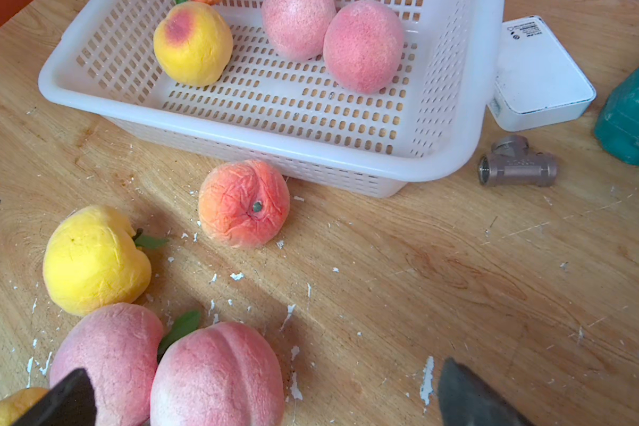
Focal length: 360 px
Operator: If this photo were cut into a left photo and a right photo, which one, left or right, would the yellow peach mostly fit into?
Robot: Left.
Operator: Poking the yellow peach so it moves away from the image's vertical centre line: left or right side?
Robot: Right.
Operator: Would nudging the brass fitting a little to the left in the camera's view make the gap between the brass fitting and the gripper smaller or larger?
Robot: Smaller.
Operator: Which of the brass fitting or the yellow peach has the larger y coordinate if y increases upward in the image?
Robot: The yellow peach.
